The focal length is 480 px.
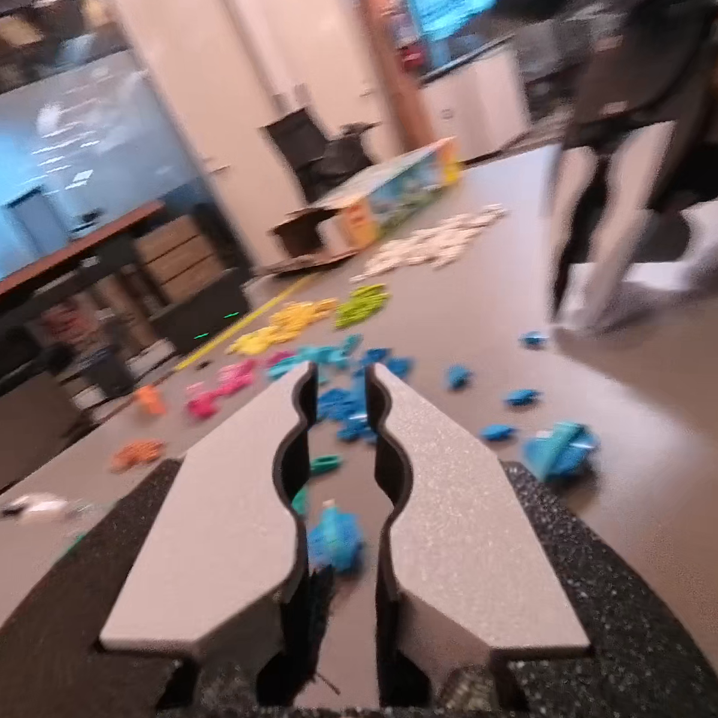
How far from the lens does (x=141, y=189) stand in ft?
12.81

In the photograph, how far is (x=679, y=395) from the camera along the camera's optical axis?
21.7 cm

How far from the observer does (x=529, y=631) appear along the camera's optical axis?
0.06 meters

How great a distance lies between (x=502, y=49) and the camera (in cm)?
439.4

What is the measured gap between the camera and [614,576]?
70 millimetres

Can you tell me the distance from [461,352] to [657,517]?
0.578ft

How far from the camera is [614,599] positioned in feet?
0.22

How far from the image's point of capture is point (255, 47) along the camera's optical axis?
4.37m

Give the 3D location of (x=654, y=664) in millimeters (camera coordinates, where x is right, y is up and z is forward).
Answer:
(38, -40, 58)

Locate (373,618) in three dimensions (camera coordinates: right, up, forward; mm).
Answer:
(6, -102, 176)

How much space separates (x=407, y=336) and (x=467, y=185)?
0.45 meters

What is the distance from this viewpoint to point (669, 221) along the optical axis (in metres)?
0.28

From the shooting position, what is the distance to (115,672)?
5.5 cm

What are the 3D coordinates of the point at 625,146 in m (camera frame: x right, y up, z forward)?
(0.138, 0.106, 0.271)
